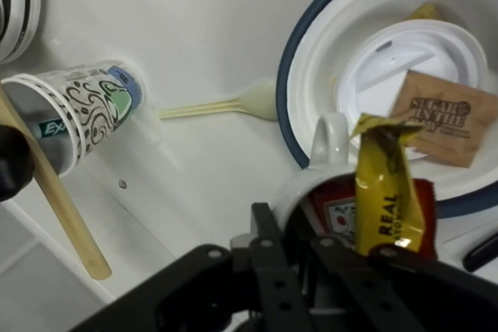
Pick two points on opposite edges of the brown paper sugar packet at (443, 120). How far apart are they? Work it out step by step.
Real size ≈ 5.3 cm
Edge pixels: (430, 160), (456, 83)
Size in the image = sqrt((456 - 430)^2 + (160 - 83)^2) = 81 px
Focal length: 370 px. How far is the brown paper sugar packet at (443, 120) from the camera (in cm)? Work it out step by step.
Distance = focal length * real size / size in the image = 370 * 5.3 / 81 = 24.2 cm
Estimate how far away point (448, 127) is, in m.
0.251
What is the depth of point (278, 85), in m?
0.256
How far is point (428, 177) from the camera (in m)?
0.259
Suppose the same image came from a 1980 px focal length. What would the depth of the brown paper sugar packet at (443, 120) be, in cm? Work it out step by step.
Distance = focal length * real size / size in the image = 1980 * 5.3 / 81 = 129.6 cm
